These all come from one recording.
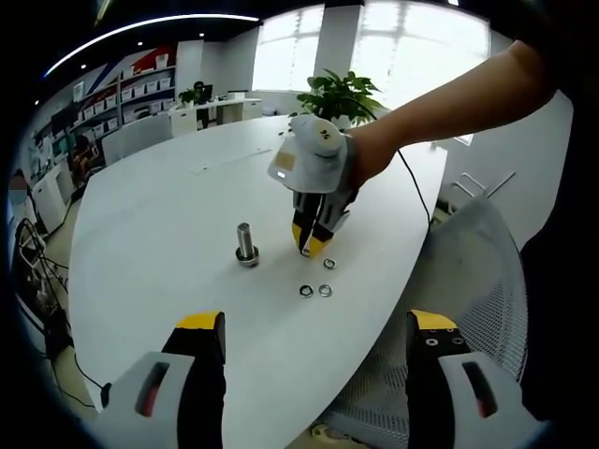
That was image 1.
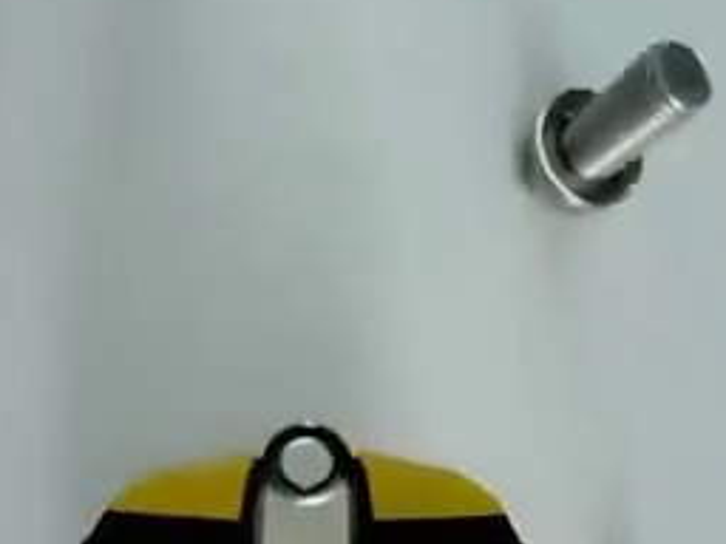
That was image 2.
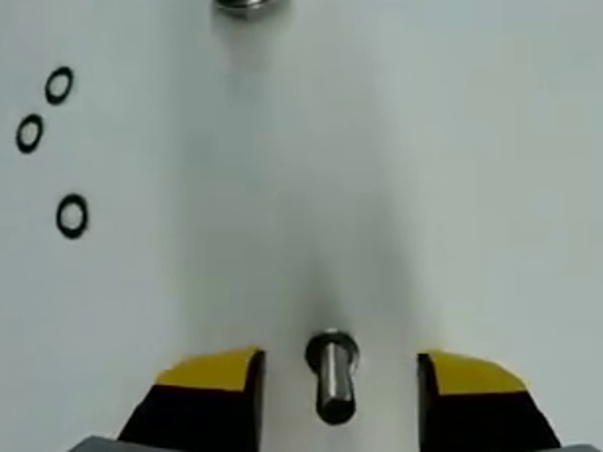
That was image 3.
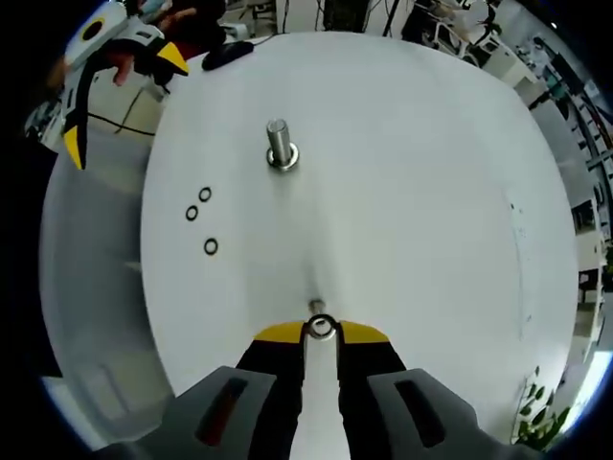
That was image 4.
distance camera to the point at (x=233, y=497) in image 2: 9 cm
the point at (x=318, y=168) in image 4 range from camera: 22 cm
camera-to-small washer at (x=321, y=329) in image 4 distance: 12 cm
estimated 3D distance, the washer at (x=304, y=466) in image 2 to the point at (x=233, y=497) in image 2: 4 cm
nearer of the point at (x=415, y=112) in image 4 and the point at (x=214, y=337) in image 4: The point at (x=214, y=337) in image 4
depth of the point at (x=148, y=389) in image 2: 16 cm
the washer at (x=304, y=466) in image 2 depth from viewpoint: 13 cm
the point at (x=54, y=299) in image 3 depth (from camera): 16 cm
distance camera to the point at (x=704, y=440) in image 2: 17 cm
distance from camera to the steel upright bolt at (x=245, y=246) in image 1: 26 cm
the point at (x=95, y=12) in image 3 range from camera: 17 cm
